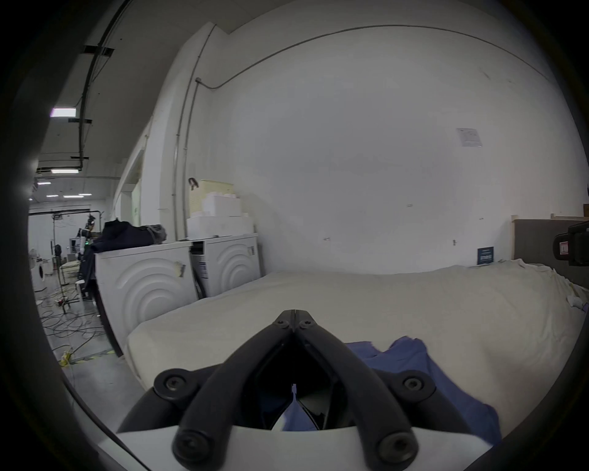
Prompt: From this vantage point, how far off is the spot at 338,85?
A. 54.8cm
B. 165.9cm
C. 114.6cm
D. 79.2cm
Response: C

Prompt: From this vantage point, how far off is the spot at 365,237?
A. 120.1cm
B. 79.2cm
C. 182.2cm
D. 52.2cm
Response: A

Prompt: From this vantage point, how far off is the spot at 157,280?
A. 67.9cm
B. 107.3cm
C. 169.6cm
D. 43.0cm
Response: A

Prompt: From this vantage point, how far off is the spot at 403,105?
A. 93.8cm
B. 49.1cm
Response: A

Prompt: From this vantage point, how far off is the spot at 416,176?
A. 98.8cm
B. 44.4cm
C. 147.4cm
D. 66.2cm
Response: A

